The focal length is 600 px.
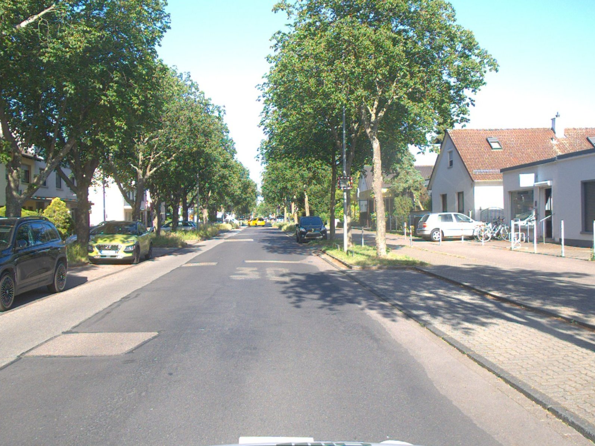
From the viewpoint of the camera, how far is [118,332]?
27.7 feet

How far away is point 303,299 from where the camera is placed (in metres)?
11.8

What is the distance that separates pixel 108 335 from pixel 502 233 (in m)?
24.5

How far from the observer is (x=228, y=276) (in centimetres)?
1589

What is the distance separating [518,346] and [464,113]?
12176 mm

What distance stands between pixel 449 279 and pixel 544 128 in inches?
1124

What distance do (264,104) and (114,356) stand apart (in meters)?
22.1

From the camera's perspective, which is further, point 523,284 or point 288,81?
point 288,81

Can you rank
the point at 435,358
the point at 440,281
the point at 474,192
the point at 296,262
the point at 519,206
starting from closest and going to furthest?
the point at 435,358 → the point at 440,281 → the point at 296,262 → the point at 519,206 → the point at 474,192

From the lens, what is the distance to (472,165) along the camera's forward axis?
116 feet

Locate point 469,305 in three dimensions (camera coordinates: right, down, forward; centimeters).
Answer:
(303, 139, 1061)

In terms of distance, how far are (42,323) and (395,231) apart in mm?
35315

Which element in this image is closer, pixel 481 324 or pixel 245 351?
pixel 245 351

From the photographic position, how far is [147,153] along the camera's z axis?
36.6 m

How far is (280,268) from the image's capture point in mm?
18498

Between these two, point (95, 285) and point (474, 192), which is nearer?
point (95, 285)

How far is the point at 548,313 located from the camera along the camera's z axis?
9.42 m

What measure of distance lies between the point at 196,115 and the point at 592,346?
101 ft

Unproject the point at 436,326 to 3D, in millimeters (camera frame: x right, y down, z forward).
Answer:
(2009, 1433, 8699)

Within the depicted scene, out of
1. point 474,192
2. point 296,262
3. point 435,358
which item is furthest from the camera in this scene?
point 474,192

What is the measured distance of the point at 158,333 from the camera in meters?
8.13

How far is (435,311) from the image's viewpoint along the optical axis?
33.0 ft

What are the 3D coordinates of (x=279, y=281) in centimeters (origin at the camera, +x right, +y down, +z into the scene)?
(-44, 137, 1470)
